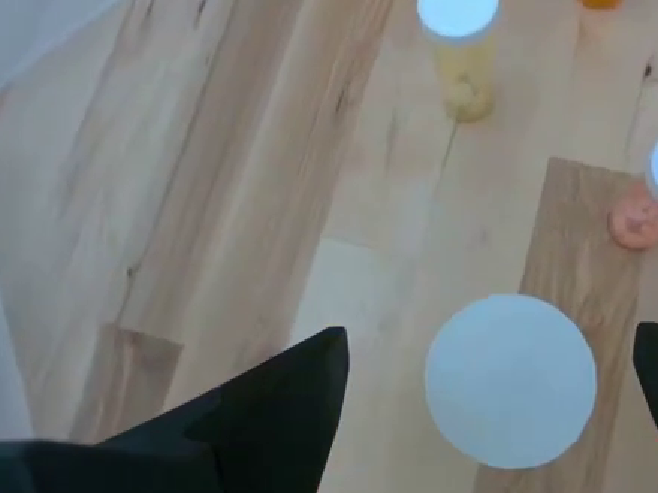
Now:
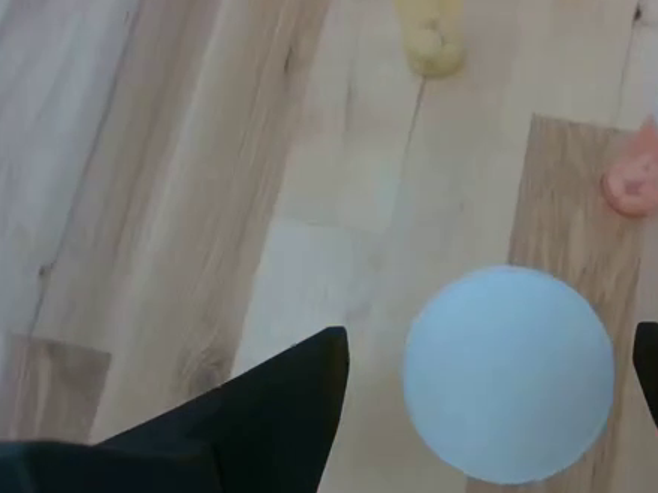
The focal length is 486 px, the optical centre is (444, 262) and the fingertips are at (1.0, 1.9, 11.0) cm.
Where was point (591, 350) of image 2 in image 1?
[578, 368]
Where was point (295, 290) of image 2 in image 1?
[336, 301]
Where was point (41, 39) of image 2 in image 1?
[138, 78]
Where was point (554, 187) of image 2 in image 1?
[565, 221]
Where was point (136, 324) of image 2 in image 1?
[204, 321]
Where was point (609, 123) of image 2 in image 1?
[617, 167]
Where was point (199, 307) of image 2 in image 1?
[256, 309]
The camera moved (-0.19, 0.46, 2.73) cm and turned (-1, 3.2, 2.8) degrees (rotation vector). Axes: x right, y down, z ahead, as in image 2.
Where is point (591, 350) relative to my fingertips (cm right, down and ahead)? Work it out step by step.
Same point in image 1: (578, 368)
Lens distortion: small
Corrected for the turn = (578, 368) rotated by (1, -3.2, -2.8) degrees = (553, 352)
Shift in x = 553 - 591 = -38 px
Pixels from centre = 553 - 444 = 109 px
Depth = (focal length * move right - pixels from centre * move ahead) / shift = (486 * (-0.19) - 109 * 2.73) / (-38) = (-92.34 - 297.57) / (-38) = -389.91 / (-38) = 10.3 cm
Right of the camera = (x - centre x) * depth / focal length = (591 - 444) * 10.3 / 486 = 3.1 cm
Down from the camera = (y - centre y) * depth / focal length = (350 - 262) * 10.3 / 486 = 1.9 cm
Offset = (right, down, depth) - fingertips = (3.1, 1.9, 10.3) - (1.0, 1.9, 11.0) = (2.1, 0.0, -0.7) cm
If I closed now, would that point be between the fingertips? maybe
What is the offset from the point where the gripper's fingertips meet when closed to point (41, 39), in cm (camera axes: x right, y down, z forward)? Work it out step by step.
Same point in image 1: (138, 78)
Lens distortion: small
Corrected for the turn = (138, 78) rotated by (1, -3.2, -2.8) degrees = (87, 77)
Shift in x = 87 - 41 = 46 px
Pixels from centre = 87 - 444 = -357 px
Depth = (focal length * move right - pixels from centre * move ahead) / shift = (486 * (-0.19) - (-357) * 2.73) / 46 = (-92.34 - (-974.61)) / 46 = 882.27 / 46 = 19.2 cm
Right of the camera ≈ -16.2 cm
Down from the camera ≈ -8.9 cm
Offset = (right, down, depth) - fingertips = (-16.2, -8.9, 19.2) - (1.0, 1.9, 11.0) = (-17.2, -10.8, 8.2) cm
If I closed now, would that point be between the fingertips? no
